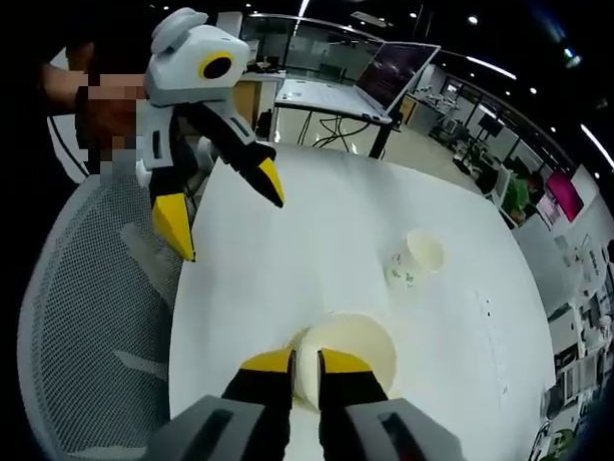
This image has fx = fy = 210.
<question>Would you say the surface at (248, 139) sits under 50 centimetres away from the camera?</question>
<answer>yes</answer>
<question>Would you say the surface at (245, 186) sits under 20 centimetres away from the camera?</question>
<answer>no</answer>
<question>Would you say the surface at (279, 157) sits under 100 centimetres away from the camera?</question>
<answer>yes</answer>
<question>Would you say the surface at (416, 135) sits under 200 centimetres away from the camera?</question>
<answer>no</answer>
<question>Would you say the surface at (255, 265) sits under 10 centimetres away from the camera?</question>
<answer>no</answer>
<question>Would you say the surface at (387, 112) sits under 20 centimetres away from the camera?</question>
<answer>no</answer>
